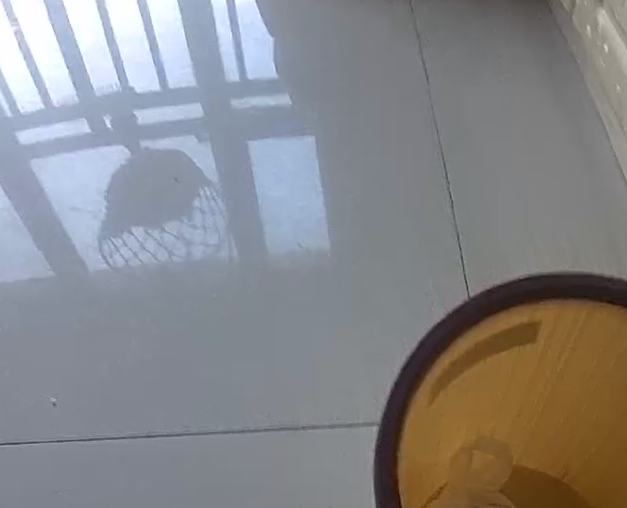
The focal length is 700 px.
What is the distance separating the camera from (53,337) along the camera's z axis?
720 mm

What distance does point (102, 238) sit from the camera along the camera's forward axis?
31.45 inches

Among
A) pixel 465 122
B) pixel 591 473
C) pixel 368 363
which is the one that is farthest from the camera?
pixel 465 122

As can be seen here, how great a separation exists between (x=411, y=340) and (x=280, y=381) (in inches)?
5.35

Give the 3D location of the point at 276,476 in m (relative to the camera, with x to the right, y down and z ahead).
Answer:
(-0.035, 0.201, 0.608)

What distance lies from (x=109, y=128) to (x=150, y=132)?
2.51 inches

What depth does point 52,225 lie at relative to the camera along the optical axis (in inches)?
32.31

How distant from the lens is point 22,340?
2.368ft

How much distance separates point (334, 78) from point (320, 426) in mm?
513

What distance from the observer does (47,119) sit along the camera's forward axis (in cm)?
94.9

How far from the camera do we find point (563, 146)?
2.778 ft

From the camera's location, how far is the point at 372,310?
2.337 ft

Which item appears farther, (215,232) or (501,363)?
(215,232)

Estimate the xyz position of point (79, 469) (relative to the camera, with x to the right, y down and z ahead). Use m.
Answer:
(-0.230, 0.200, 0.624)

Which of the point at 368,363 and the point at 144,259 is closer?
the point at 368,363

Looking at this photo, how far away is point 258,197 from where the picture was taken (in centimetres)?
81.7

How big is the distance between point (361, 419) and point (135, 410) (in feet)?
0.733

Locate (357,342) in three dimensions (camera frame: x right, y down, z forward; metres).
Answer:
(0.044, 0.089, 0.689)

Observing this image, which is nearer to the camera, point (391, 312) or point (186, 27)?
point (391, 312)

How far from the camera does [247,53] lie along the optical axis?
99.7 cm

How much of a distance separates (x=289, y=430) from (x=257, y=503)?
0.078 metres

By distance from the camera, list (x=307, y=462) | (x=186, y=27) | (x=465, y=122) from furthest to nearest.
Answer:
(x=186, y=27) → (x=465, y=122) → (x=307, y=462)

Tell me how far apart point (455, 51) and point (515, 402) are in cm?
62.6
